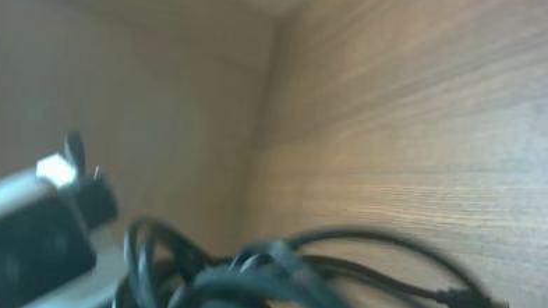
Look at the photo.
1. Of the spot at pixel column 504, row 174 and the spot at pixel column 473, row 31, which sits deeper in the scene?
spot at pixel column 473, row 31
2. If I drew a straight line from the spot at pixel column 473, row 31 to the spot at pixel column 280, row 43, how long would it be (inches)?
20.6
3. For the spot at pixel column 534, row 188 and the spot at pixel column 350, row 138, whose distance to the camera is larger?
spot at pixel column 350, row 138
4. What depth does the camera see the spot at pixel column 405, row 186 at (inches)?
17.4
5. dist the spot at pixel column 405, row 186 to the spot at pixel column 106, row 285 (inches)?
12.8
